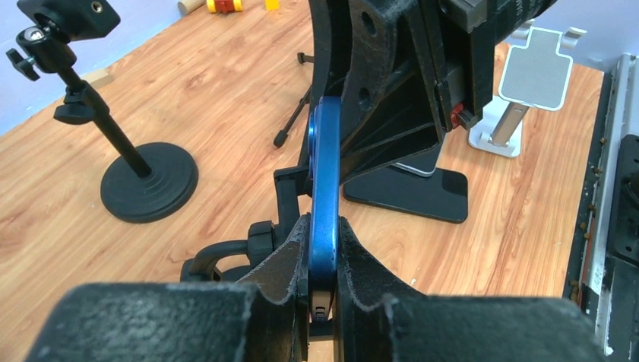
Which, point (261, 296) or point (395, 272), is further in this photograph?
point (395, 272)

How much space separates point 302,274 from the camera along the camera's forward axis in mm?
85

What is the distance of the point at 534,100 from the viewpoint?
340mm

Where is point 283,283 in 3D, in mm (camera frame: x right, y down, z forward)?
(-9, 24, 77)

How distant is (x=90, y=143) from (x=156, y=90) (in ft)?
0.398

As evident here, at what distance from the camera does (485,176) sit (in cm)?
41.0

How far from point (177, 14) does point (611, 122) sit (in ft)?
2.443

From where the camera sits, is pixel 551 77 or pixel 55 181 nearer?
pixel 551 77

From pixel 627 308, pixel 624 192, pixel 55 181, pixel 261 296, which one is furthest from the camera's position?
pixel 55 181

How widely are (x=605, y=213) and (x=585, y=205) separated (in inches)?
0.83

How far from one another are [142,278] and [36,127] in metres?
0.305

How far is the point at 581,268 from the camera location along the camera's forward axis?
1.133 ft

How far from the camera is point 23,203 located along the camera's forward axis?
1.307ft

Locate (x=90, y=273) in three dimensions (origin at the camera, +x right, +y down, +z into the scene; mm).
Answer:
(-242, 98, 348)

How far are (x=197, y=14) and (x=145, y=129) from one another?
0.295 m

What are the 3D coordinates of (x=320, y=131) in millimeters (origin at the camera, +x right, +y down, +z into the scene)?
(0, -16, 109)

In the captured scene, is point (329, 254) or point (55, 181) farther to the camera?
point (55, 181)

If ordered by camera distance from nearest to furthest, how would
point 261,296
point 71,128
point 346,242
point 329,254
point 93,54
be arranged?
point 261,296, point 329,254, point 346,242, point 71,128, point 93,54

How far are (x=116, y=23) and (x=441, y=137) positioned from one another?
10.48 inches

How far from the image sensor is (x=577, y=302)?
330 mm

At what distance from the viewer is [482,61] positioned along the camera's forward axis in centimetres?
12.2

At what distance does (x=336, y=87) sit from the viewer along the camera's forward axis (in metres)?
0.158

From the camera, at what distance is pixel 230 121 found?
18.52 inches
